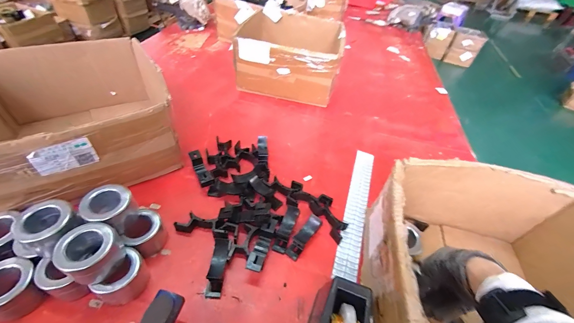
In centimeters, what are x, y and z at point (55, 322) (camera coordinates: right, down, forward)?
(-33.6, 23.4, 36.6)

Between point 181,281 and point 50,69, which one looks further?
point 50,69

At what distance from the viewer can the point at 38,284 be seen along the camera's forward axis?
353mm

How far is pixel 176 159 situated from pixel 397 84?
2.863 ft

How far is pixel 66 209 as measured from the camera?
38.7cm

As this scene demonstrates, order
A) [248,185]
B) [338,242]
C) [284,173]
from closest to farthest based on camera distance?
[338,242] → [248,185] → [284,173]

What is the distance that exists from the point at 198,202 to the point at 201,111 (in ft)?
1.134

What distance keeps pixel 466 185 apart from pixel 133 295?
0.604m

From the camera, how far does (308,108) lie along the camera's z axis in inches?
32.23

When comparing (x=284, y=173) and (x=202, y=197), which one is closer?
(x=202, y=197)

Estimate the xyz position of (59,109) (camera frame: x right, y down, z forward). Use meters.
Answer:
(-0.575, -0.132, 0.636)

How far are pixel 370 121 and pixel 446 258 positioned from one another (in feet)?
1.853

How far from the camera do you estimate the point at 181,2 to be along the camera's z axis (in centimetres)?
112.1

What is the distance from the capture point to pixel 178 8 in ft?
3.779

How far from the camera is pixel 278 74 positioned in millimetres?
782

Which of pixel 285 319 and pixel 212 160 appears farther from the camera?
pixel 212 160

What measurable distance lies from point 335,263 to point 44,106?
770 mm

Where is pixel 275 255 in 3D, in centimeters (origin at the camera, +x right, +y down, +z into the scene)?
(-2.1, 17.5, 46.8)

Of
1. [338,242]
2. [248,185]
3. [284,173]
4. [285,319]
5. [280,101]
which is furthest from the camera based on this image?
[280,101]

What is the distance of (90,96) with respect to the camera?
0.657 m

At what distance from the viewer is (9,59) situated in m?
0.523

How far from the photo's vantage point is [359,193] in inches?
23.30

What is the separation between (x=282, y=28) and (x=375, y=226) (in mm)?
822
